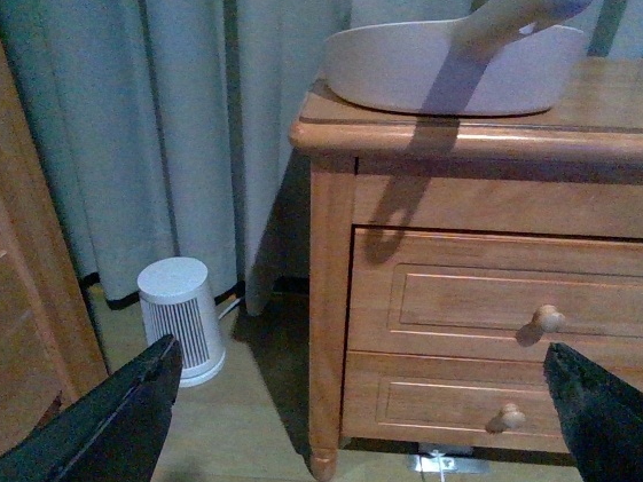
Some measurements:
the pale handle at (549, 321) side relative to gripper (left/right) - Right
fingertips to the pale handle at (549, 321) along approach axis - 26.0 cm
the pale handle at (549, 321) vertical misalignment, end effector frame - Down by 19.2 cm
